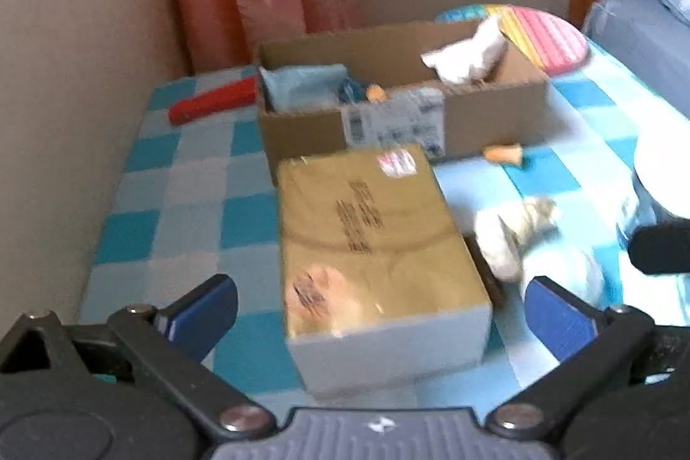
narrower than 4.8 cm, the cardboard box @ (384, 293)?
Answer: no
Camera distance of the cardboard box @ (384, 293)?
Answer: Around 209 mm.
